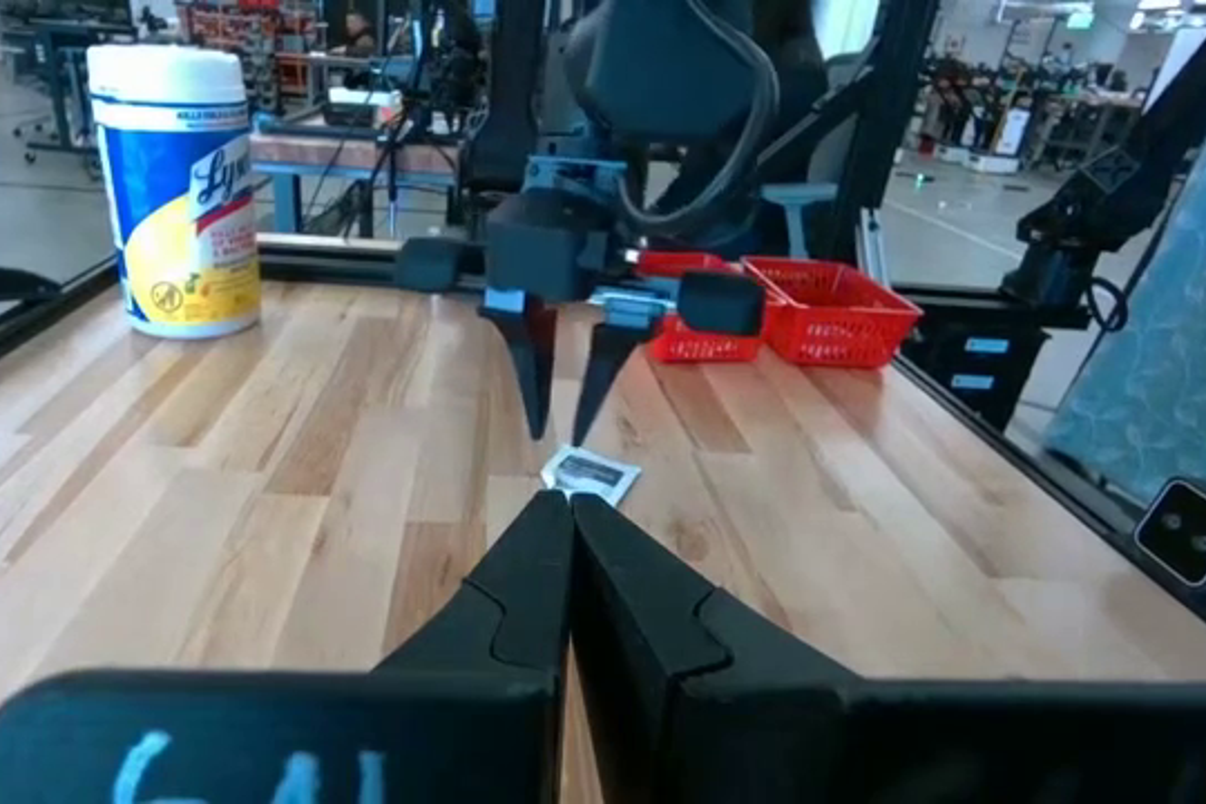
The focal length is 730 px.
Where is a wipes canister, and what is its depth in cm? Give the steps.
Position in the image: (166, 90)
Endpoints: (163, 45), (195, 336)
Apparent size = sqrt((195 - 163)^2 + (336 - 45)^2) = 293 px
True size: about 21.1 cm
Depth = focal length * true size / apparent size = 730 * 21.1 / 293 = 52.6 cm
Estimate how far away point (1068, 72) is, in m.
4.081
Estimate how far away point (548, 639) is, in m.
0.063
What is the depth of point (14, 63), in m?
4.980
